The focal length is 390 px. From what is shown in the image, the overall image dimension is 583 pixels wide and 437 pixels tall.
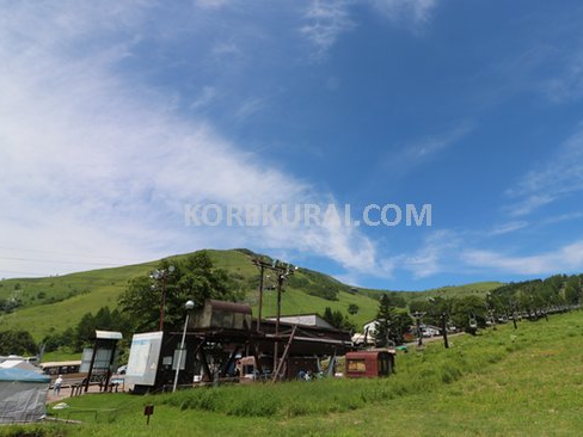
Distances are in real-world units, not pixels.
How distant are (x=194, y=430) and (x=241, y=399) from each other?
4.75 m

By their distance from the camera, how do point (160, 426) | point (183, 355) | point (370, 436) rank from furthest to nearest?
point (183, 355)
point (160, 426)
point (370, 436)

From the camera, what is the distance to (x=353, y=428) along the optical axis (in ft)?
45.4

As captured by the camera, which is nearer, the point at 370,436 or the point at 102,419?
the point at 370,436

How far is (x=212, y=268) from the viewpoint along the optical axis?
57.1 m

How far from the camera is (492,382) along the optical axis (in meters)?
23.9

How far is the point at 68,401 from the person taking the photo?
27078mm

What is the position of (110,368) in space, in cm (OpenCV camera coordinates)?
(-1575, 1318, 3486)

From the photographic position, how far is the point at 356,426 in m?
14.1

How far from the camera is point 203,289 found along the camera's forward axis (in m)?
51.8

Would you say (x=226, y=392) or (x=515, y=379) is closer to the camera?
(x=226, y=392)

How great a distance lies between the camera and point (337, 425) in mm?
14208

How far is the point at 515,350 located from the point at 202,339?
30619mm

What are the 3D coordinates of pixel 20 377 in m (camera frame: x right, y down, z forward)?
(-12.71, 7.56, 18.99)

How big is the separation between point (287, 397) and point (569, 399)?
12.7 m

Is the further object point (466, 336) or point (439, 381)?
point (466, 336)

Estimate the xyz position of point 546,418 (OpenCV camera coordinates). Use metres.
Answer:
(9.57, 7.55, 14.31)

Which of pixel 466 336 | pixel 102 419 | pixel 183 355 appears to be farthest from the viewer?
pixel 466 336

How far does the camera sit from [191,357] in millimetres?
30910

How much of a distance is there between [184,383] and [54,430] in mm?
16870

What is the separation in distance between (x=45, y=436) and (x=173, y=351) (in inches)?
705

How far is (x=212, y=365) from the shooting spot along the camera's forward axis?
141ft

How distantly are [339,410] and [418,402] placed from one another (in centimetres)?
457
